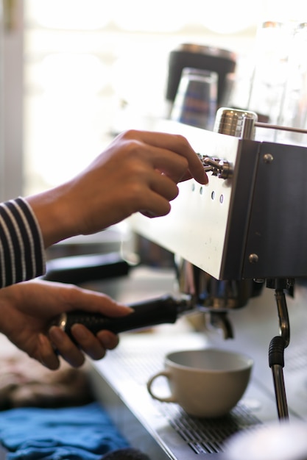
**Question:** Set the gripper width for the portafilter black handle at x=132, y=319: how wide is it (cm)? Answer in a sentence.
**Answer:** For the portafilter black handle at x=132, y=319, the width is 2.7 centimeters.

**Question:** What's the span of the white ceramic cup at x=205, y=381 along its longest direction (cm)? Answer in a sentence.
**Answer:** The true length of the white ceramic cup at x=205, y=381, not its pixel size, is 11.3 centimeters.

**Question:** Please, the length of the portafilter black handle at x=132, y=319 (cm)? Answer in a sentence.
**Answer:** The real-world length of the portafilter black handle at x=132, y=319 comes to approximately 15.3 centimeters.

